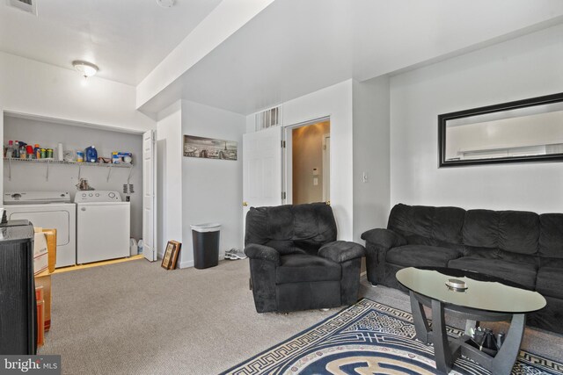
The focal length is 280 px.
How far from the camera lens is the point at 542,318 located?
211cm

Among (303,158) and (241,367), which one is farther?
(303,158)

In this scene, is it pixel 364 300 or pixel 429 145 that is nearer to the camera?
pixel 364 300

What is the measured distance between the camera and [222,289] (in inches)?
122

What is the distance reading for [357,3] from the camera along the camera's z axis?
2008 millimetres

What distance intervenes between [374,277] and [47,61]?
495 cm

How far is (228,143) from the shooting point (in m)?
4.66

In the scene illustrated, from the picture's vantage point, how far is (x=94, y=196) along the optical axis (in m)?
4.33

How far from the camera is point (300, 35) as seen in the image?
7.87 ft

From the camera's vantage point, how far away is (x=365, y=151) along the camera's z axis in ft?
11.6

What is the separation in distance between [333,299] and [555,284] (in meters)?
1.66

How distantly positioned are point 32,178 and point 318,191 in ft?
15.2

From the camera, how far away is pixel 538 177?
2.77 meters

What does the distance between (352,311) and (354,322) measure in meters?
0.22

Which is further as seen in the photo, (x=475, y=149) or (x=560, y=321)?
(x=475, y=149)

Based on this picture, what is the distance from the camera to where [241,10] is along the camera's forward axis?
2199mm

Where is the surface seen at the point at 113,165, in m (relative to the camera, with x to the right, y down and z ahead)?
(-2.85, -0.37, 4.68)

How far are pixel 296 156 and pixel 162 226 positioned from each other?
292cm

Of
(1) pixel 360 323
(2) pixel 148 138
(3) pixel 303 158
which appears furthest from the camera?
(3) pixel 303 158

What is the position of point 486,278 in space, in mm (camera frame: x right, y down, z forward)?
(1524, 682, 2053)

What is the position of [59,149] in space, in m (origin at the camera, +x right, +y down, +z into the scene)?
(-3.36, -0.57, 4.17)

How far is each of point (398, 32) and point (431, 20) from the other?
0.84 feet

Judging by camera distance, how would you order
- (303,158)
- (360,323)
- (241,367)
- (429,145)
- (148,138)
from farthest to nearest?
(303,158) > (148,138) > (429,145) > (360,323) > (241,367)
